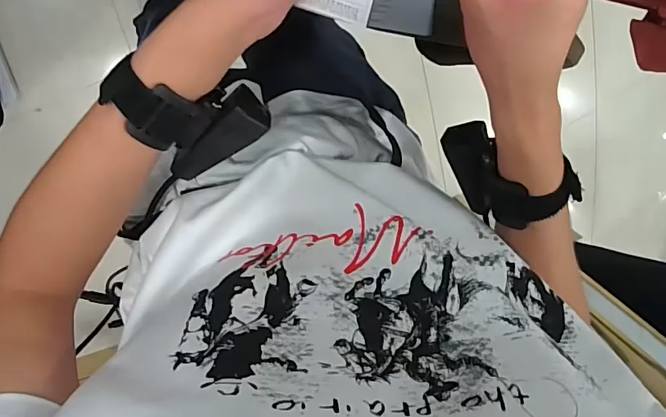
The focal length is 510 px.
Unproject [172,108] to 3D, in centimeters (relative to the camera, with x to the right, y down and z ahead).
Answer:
(-8.7, -5.2, 25.8)

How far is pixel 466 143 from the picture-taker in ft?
1.14

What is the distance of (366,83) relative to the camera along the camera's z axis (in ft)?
1.76

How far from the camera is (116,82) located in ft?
0.82

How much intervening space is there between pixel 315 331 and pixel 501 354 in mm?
93

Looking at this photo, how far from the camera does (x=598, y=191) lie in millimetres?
2342

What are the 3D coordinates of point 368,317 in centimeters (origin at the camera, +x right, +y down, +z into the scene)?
(1.8, 5.8, 26.3)

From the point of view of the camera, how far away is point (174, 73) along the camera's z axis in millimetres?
253

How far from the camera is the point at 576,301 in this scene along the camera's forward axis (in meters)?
0.35

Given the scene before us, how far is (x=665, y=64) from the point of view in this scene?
54.9cm

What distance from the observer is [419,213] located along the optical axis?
33.1 centimetres

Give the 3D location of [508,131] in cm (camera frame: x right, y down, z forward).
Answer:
(10.3, -4.3, 27.9)

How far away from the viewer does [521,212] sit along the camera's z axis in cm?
31.7
